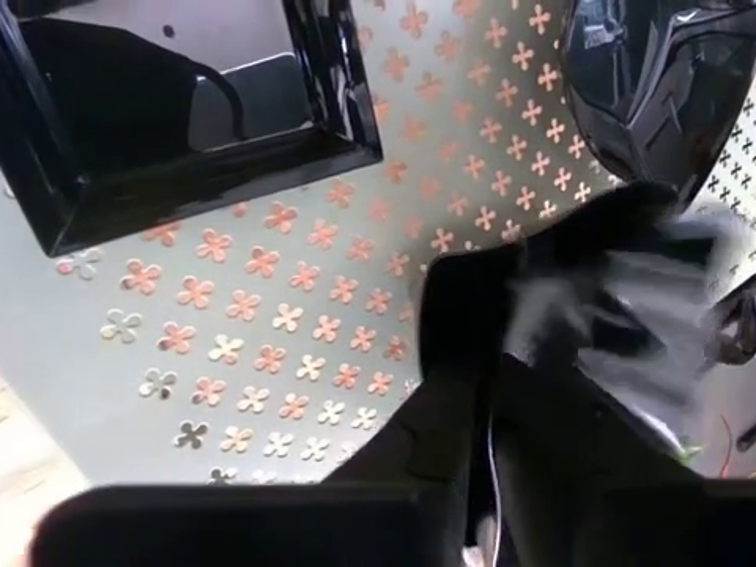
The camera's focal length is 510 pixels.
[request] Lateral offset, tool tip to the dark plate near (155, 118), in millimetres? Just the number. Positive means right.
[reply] -61
